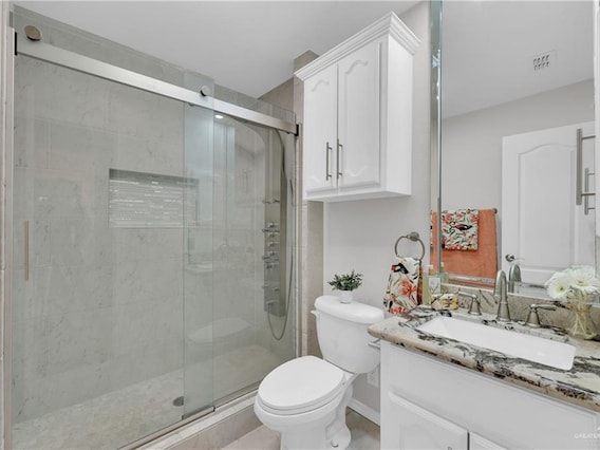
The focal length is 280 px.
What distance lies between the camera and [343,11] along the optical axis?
163cm

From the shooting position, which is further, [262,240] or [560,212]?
[262,240]

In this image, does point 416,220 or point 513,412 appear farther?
point 416,220

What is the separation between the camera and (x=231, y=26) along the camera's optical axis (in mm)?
1745

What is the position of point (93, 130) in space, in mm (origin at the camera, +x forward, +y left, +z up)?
(1701, 1260, 576)

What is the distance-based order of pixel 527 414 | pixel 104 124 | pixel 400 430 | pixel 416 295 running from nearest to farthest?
pixel 527 414 → pixel 400 430 → pixel 416 295 → pixel 104 124

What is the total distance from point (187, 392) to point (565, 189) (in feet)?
6.96

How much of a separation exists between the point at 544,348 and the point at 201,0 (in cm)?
224

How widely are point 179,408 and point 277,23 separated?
2.38 m

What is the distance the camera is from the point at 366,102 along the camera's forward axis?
147cm

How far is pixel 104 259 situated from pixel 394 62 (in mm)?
2064

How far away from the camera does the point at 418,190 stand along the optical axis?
5.04 ft

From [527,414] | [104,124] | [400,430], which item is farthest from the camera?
[104,124]

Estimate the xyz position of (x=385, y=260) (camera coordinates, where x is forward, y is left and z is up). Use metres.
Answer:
(1.69, -0.51, -0.21)

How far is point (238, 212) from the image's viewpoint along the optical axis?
2.02m

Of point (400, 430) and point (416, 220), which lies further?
point (416, 220)

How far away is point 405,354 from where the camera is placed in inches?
40.0

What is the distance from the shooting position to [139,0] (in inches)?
60.5

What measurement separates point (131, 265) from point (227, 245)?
2.18 ft

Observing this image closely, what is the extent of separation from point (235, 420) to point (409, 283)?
1281mm

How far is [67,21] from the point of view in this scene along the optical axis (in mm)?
1656

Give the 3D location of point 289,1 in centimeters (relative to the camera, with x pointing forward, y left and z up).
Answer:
(155, 6, 123)

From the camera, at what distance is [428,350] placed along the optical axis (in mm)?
921
